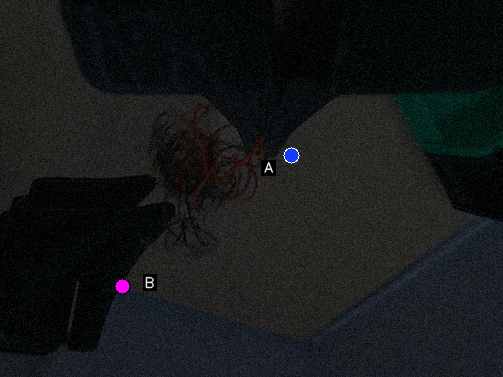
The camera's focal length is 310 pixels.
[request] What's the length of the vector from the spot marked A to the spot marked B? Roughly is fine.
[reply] 491 mm
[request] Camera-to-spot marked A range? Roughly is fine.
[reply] 430 mm
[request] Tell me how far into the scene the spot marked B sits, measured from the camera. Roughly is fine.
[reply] 670 mm
